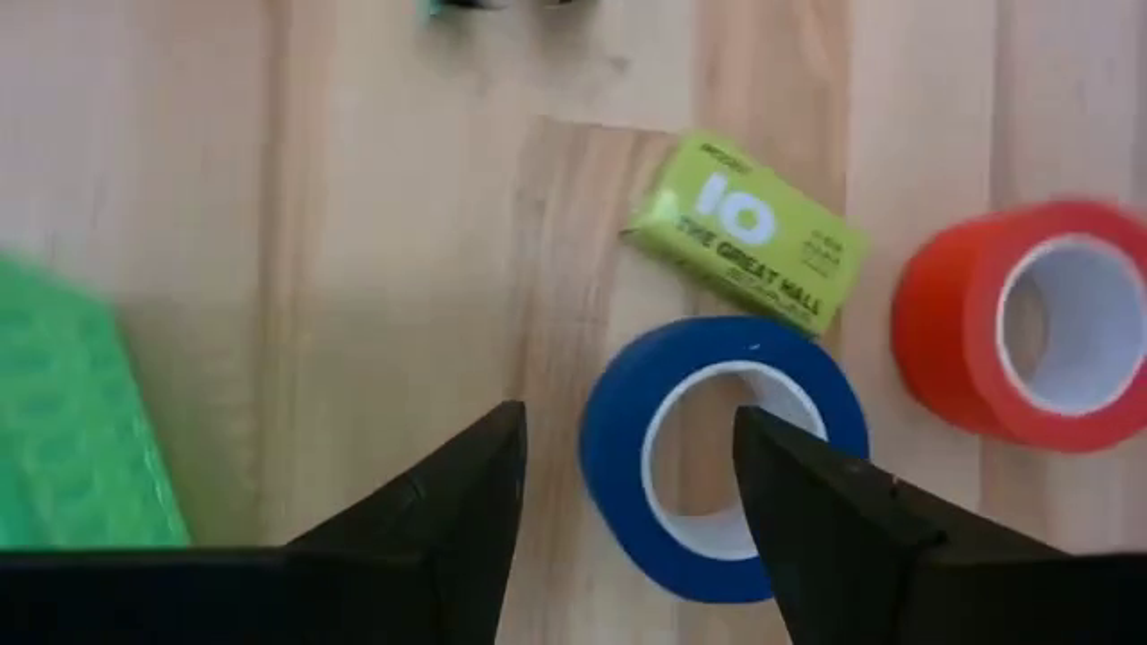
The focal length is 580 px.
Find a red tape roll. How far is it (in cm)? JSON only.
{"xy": [1069, 409], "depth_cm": 13.3}
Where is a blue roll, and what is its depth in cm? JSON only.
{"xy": [690, 549], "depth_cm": 11.8}
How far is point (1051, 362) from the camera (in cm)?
15.6
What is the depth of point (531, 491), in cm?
14.0
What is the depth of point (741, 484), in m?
0.101
